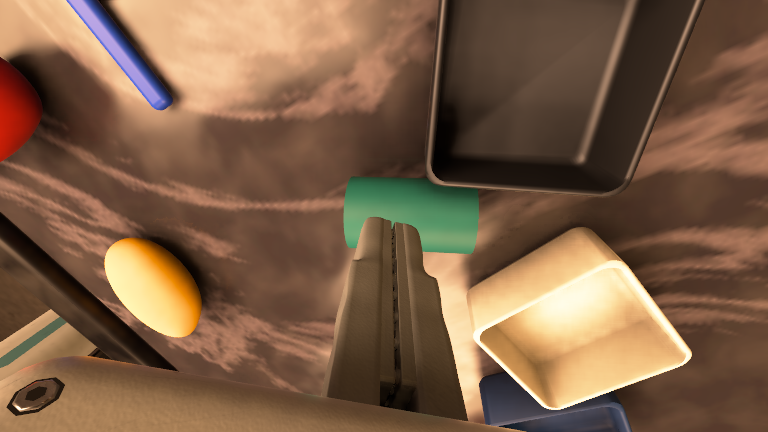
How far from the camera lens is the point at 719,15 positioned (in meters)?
0.152

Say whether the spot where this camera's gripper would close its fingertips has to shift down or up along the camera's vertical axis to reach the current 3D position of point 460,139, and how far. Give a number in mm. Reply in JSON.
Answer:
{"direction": "up", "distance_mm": 50}

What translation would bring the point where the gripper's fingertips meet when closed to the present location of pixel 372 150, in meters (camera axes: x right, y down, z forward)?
(-0.009, -0.046, 0.057)

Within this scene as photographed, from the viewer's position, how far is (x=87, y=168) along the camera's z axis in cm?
23.5

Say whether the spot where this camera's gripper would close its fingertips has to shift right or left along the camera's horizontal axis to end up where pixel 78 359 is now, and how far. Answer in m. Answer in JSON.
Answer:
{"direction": "left", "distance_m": 0.042}

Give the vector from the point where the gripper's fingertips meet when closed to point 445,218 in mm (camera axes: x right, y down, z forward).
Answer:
(33, -1, 23)

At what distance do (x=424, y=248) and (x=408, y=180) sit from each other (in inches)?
1.63

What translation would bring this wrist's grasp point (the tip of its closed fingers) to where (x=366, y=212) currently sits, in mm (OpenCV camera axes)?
(-11, -5, 28)

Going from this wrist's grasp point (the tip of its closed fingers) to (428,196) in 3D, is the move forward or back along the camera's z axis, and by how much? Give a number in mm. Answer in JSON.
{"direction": "forward", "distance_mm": 27}

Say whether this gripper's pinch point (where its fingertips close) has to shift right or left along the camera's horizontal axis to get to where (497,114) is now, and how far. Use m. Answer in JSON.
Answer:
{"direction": "right", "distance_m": 0.065}

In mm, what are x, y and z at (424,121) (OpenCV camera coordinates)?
(25, -59, 191)

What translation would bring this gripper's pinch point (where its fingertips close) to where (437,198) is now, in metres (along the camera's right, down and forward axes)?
(0.029, -0.012, 0.026)

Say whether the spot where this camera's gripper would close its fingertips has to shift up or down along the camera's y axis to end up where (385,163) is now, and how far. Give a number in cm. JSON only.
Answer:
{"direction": "up", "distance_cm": 3.8}

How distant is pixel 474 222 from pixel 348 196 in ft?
0.236

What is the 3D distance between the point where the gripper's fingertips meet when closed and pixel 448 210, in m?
0.042

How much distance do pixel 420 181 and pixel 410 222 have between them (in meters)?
0.027

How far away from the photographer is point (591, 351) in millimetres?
236

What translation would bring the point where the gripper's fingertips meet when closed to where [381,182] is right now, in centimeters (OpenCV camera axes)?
(-0.3, -2.2, 3.6)

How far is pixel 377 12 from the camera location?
0.553 feet

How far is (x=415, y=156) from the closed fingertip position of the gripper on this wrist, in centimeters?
7.2
